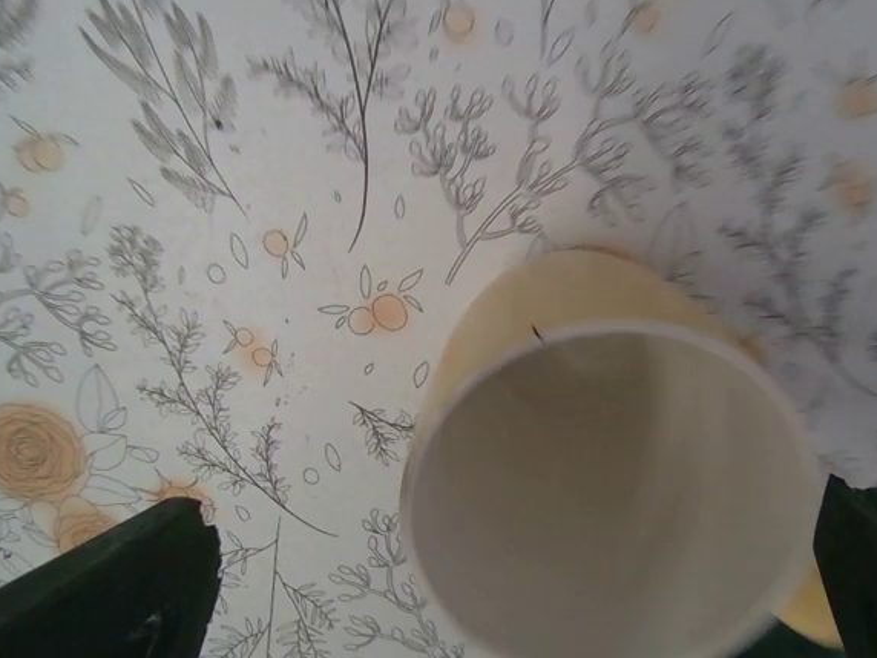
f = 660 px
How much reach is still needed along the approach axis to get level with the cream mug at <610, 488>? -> Roughly 7.9 centimetres.
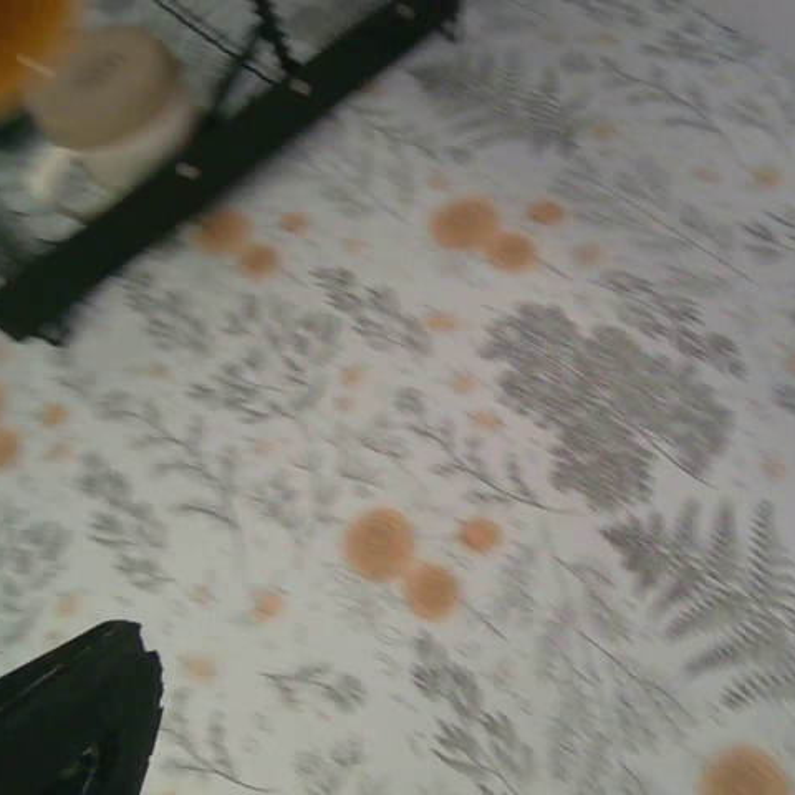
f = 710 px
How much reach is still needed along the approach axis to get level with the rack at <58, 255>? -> Roughly 35.4 centimetres.
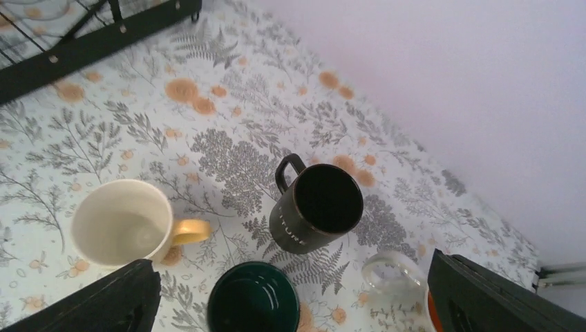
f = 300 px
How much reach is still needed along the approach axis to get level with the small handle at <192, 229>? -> Roughly 15.4 centimetres.
